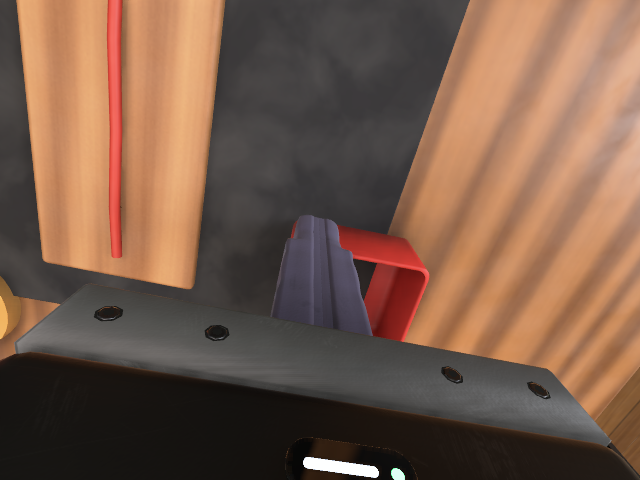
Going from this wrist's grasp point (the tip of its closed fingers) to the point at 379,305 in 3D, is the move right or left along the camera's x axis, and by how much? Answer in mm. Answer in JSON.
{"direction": "right", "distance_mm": 52}

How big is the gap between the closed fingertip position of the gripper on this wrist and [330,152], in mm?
68

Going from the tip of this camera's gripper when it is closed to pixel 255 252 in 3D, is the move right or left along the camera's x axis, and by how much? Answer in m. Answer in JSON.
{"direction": "left", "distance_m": 0.045}

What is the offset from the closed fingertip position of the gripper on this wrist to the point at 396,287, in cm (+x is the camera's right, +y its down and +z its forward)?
(6.2, 3.8, 7.0)

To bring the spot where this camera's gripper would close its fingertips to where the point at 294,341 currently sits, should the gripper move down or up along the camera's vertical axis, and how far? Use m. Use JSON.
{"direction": "down", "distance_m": 0.023}

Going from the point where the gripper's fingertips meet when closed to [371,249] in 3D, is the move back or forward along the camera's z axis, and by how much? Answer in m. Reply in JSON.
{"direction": "forward", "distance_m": 0.029}

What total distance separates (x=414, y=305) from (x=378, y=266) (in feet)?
0.161

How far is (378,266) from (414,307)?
0.163 ft

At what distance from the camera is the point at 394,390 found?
0.208 ft

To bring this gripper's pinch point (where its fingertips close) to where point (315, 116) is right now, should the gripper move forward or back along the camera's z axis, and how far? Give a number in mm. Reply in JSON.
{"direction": "forward", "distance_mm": 27}

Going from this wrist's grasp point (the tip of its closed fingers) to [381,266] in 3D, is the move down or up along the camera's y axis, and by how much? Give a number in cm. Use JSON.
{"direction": "down", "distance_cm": 2.2}

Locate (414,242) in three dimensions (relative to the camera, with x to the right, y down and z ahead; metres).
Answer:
(0.072, 0.002, 0.254)

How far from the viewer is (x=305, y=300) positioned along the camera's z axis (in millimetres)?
103

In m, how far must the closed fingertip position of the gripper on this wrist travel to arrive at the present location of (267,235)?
0.069

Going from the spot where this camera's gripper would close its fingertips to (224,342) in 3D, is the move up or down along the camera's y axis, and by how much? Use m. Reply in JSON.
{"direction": "down", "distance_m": 0.022}

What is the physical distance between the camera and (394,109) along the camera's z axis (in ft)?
0.695

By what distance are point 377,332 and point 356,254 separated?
10.4 cm

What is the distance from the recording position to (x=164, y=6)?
182mm

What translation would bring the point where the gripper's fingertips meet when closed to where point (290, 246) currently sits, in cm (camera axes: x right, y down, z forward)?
(-0.9, 0.4, -4.8)

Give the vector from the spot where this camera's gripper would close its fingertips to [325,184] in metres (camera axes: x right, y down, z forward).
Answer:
(0.007, -0.037, 0.045)
